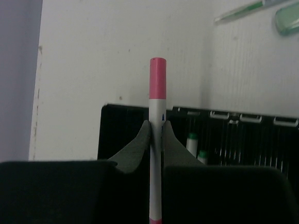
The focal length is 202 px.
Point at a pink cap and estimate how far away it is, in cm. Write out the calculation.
Position in the image: (157, 82)
Endpoints: (157, 57), (157, 98)
Span in the image = 98 − 57 = 41 px
Real span ≈ 3.0 cm
Depth = focal length × real span ÷ span in the image = 202 × 3.0 ÷ 41 = 14.8 cm
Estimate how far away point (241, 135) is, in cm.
21.1
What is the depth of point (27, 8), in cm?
39.0
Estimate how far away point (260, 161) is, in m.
0.204
